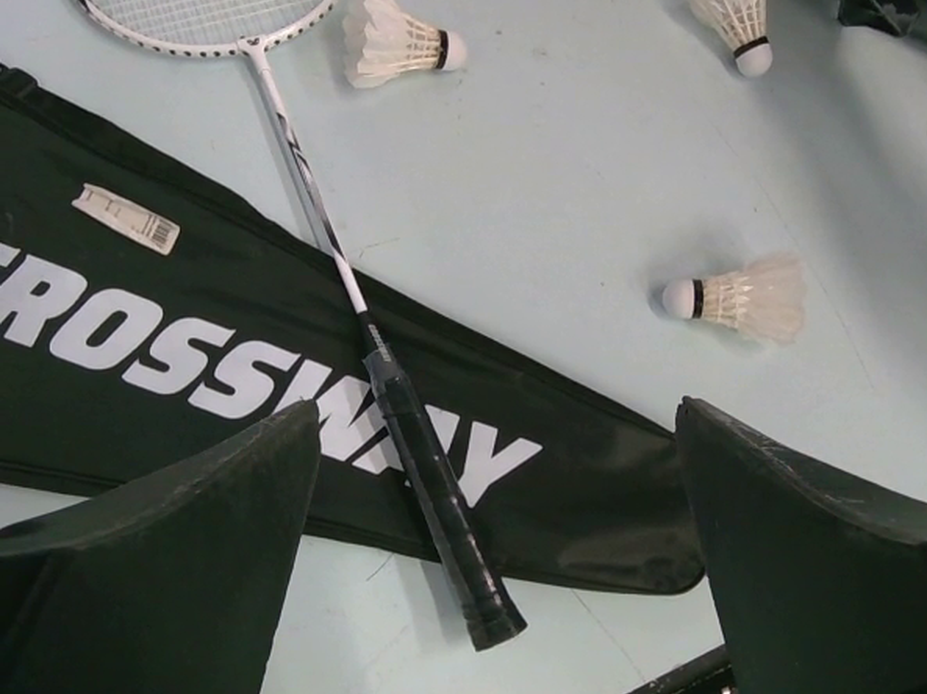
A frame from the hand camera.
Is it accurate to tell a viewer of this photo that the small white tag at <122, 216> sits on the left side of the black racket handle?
yes

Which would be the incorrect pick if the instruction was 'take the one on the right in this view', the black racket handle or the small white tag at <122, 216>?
the small white tag

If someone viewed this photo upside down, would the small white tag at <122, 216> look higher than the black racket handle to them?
no

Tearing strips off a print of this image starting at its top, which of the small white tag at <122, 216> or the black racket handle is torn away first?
the small white tag

